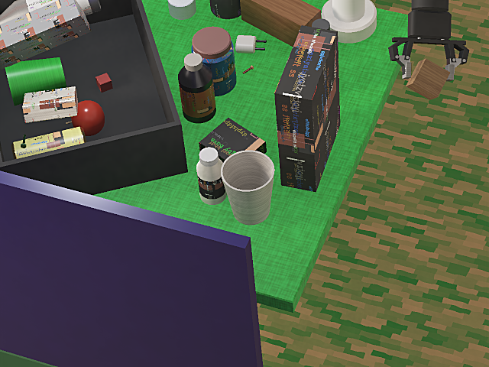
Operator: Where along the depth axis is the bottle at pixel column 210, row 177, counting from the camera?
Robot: The z-distance from the camera to the bottle at pixel column 210, row 177 is 2.65m.
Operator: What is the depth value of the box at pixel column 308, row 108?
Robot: The z-distance from the camera to the box at pixel column 308, row 108 is 2.55m.
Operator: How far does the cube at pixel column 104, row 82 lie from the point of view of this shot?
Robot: The distance between the lens and the cube at pixel column 104, row 82 is 2.86m.
